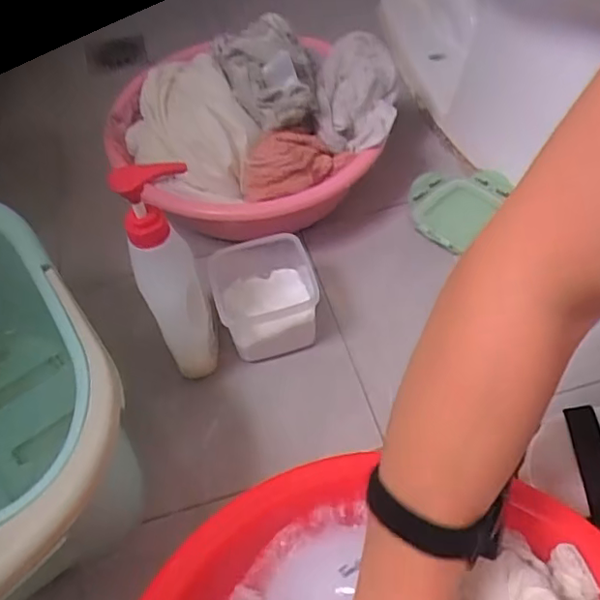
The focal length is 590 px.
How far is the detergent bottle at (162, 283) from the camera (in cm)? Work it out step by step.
Opposite edges: (147, 164), (189, 378)
Real size ≈ 19.6 cm
Size in pixels = √((189 - 147)² + (378 - 164)²) = 218 px
Distance = focal length × real size / size in pixels = 590 × 19.6 / 218 = 53.0 cm
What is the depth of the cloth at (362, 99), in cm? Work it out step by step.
Opposite edges: (357, 30), (357, 151)
Real size ≈ 14.1 cm
Size in pixels = 151 - 30 = 121 px
Distance = focal length × real size / size in pixels = 590 × 14.1 / 121 = 68.8 cm
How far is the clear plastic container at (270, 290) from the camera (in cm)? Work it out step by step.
Opposite edges: (251, 241), (282, 355)
Real size ≈ 12.6 cm
Size in pixels = √((282 - 251)² + (355 - 241)²) = 118 px
Distance = focal length × real size / size in pixels = 590 × 12.6 / 118 = 63.0 cm
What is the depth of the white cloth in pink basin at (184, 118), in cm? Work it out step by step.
Opposite edges: (213, 59), (171, 187)
Real size ≈ 14.8 cm
Size in pixels = √((213 - 171)² + (187 - 59)²) = 135 px
Distance = focal length × real size / size in pixels = 590 × 14.8 / 135 = 64.7 cm
